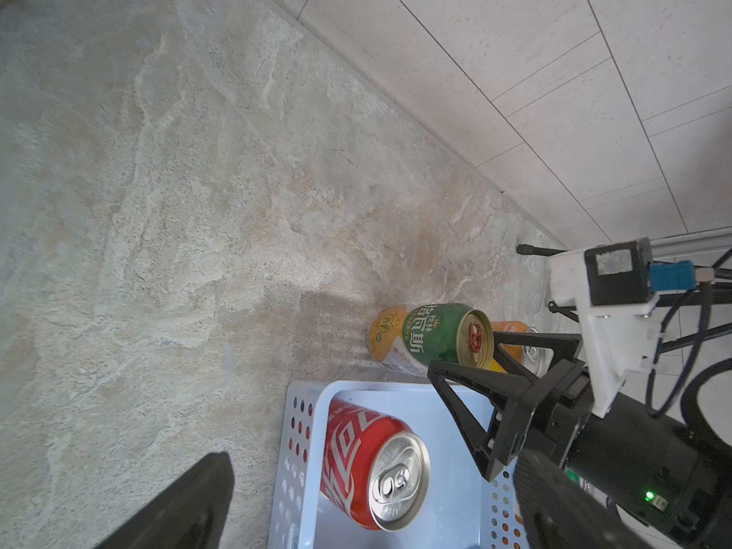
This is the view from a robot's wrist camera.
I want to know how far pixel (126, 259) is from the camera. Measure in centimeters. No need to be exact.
21cm.
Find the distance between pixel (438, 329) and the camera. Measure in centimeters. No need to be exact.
25cm.
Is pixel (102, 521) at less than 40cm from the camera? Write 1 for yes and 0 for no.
1
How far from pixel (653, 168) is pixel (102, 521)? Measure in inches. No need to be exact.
29in.
